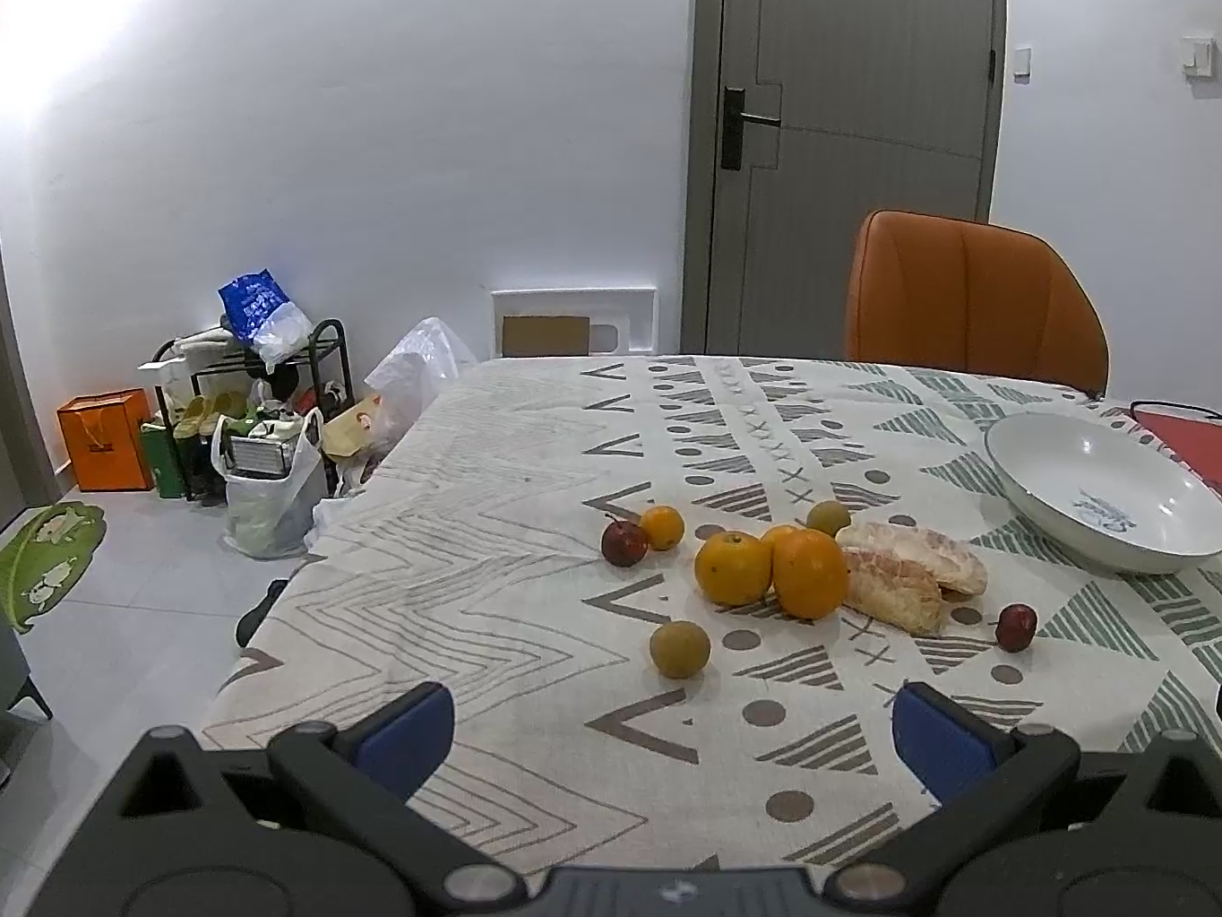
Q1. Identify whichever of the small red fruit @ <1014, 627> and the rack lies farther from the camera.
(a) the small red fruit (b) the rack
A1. (b)

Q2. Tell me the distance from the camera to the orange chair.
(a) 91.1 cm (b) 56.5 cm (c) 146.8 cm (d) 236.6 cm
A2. (a)

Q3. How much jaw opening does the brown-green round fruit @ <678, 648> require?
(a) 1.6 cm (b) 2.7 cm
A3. (b)

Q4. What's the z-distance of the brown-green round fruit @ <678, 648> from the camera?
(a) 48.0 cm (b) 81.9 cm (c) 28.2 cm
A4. (c)

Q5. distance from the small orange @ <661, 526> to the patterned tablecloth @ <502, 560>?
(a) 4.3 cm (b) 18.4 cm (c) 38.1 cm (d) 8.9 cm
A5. (d)

